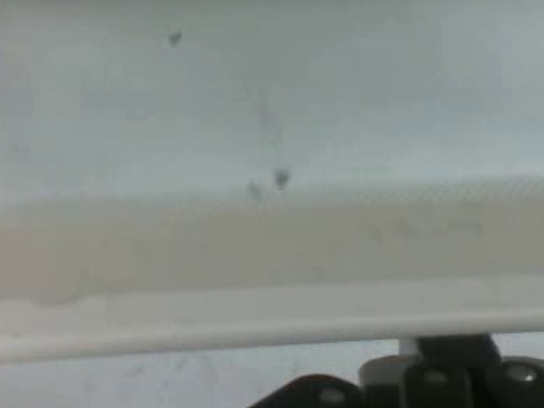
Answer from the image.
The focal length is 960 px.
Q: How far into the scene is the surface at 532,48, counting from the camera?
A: Approximately 381 millimeters.
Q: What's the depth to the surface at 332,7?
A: That's 382 millimeters.
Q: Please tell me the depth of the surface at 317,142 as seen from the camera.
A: I'd say 375 millimeters.
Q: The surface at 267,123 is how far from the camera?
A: Somewhere near 375 millimeters.
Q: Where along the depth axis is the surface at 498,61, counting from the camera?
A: About 380 millimeters.
